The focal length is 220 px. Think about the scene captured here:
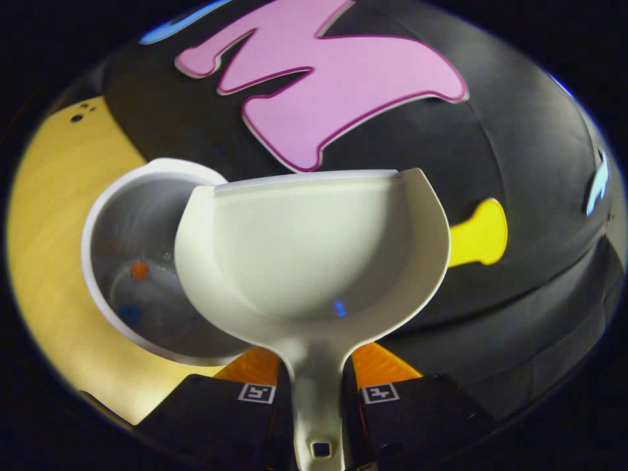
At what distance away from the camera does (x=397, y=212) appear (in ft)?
0.511

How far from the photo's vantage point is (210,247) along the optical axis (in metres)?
0.157

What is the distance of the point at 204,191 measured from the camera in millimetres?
160

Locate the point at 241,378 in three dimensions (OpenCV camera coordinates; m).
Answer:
(-0.036, 0.078, 0.074)

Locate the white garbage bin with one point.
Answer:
[113,235]

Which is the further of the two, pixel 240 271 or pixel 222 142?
pixel 222 142

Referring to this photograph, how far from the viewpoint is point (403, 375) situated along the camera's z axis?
72 millimetres

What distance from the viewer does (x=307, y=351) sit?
0.101m

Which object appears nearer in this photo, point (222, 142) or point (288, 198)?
point (288, 198)

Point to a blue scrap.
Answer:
(130, 314)

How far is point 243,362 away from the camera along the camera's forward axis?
0.091 metres

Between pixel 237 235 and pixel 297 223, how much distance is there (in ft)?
0.164

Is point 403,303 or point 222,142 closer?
point 403,303

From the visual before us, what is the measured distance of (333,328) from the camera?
124mm

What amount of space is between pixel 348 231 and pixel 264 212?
6.8cm

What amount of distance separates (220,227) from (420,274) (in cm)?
16.1

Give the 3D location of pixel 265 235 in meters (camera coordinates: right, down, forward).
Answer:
(-0.037, 0.000, 0.158)

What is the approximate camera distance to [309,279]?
148mm

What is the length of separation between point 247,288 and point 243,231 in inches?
2.01

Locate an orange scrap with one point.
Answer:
[140,269]

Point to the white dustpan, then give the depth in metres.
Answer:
(316, 255), 0.152 metres
